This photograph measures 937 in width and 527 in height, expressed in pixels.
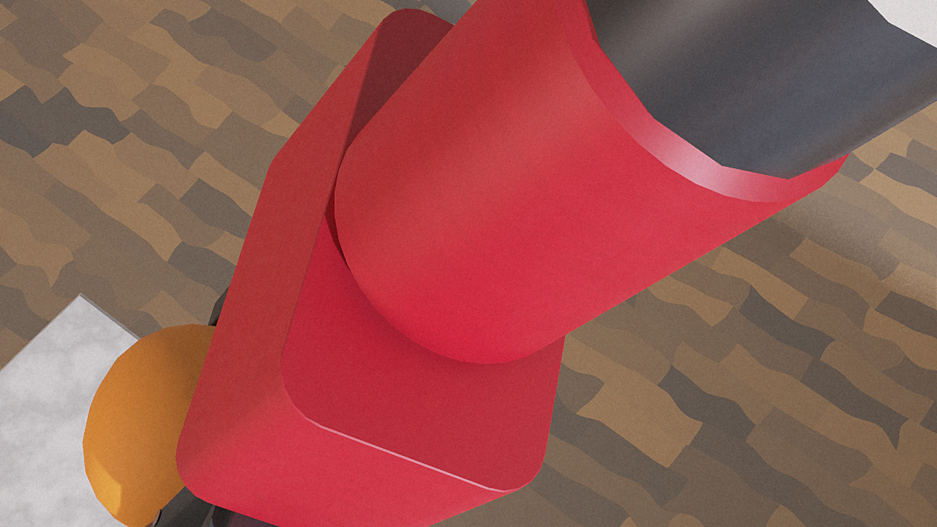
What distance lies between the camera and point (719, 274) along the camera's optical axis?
63.81 inches

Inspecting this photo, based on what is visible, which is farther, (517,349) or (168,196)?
(168,196)

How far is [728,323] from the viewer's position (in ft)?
5.198

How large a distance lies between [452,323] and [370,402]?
0.065 feet

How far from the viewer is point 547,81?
0.151 m

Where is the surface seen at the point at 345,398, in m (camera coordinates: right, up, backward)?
(-0.020, -0.022, -0.198)

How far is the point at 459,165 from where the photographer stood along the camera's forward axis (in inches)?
6.73

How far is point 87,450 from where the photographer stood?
33.0 centimetres

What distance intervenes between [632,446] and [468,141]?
4.494 feet

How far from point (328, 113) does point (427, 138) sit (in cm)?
6.8

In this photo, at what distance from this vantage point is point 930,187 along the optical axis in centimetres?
169.2

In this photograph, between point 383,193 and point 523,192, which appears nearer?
point 523,192

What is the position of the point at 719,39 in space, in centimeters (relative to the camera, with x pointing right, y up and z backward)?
(2.8, 2.5, -13.3)

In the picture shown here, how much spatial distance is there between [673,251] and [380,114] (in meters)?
0.059

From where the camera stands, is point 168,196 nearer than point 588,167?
No

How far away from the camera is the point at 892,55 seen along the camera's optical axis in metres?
0.125

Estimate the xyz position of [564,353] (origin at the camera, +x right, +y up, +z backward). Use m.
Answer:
(0.125, -0.116, -1.562)

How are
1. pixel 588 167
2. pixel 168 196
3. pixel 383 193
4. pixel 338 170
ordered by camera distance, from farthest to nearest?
pixel 168 196 > pixel 338 170 > pixel 383 193 > pixel 588 167

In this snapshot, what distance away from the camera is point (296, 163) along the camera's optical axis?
25.0cm

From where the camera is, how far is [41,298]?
5.232 ft

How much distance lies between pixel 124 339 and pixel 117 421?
0.260 meters

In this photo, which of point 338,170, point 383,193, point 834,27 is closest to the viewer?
point 834,27

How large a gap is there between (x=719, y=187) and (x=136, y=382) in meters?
0.215
